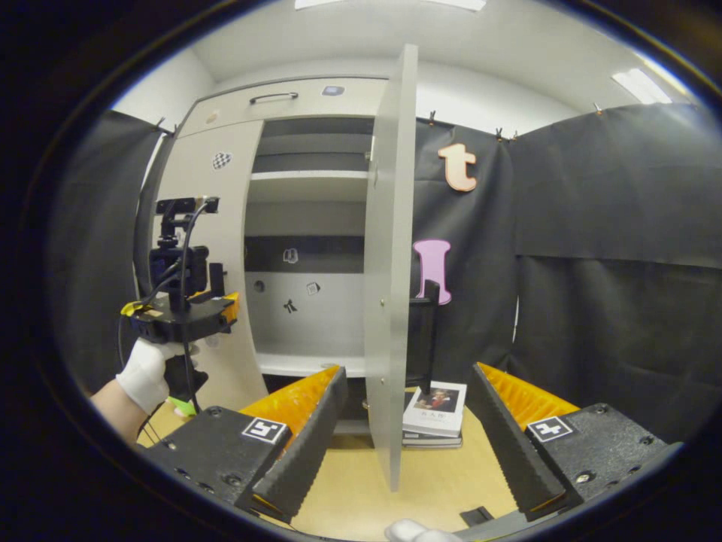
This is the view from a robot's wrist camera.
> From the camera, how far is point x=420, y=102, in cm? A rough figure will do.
about 93 cm
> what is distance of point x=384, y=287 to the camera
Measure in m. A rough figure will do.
about 0.21 m
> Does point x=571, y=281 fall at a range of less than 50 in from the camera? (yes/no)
yes
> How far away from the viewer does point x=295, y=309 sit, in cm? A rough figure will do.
about 76 cm
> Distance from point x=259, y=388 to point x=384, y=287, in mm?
about 444 mm
